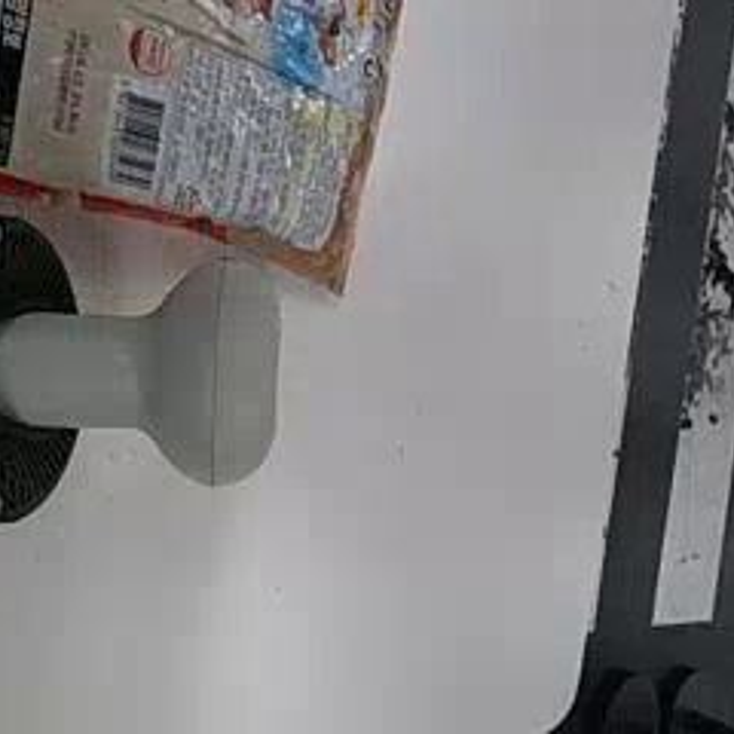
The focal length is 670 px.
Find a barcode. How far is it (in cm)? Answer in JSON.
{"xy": [136, 145], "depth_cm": 23.3}
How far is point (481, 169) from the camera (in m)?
0.397
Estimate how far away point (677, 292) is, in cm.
200.7
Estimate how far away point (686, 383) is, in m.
2.068
